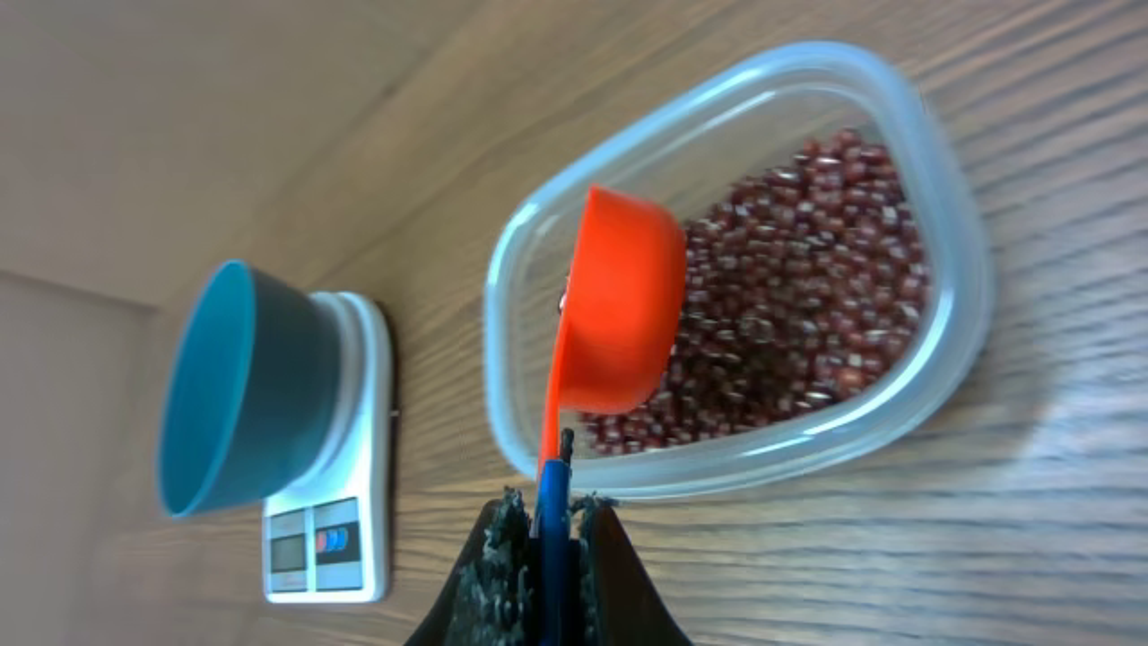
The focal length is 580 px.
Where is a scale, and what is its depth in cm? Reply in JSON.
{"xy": [325, 517], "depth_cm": 39.2}
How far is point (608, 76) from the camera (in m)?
0.335
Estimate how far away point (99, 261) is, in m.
0.851
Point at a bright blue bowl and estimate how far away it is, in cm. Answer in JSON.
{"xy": [257, 365], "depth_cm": 32.8}
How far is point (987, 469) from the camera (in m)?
0.172
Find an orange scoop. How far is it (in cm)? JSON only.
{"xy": [628, 268], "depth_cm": 14.2}
